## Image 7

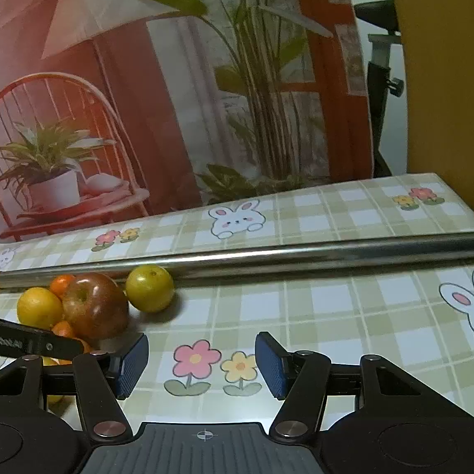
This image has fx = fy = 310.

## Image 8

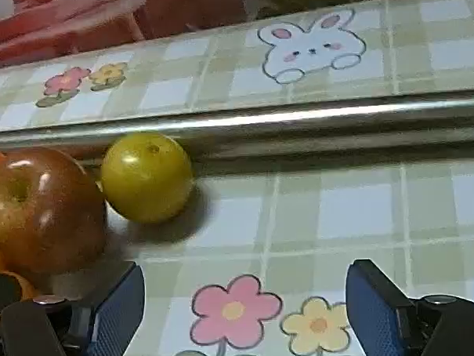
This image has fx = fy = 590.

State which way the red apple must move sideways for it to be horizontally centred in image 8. right
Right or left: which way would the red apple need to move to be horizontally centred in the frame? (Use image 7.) right
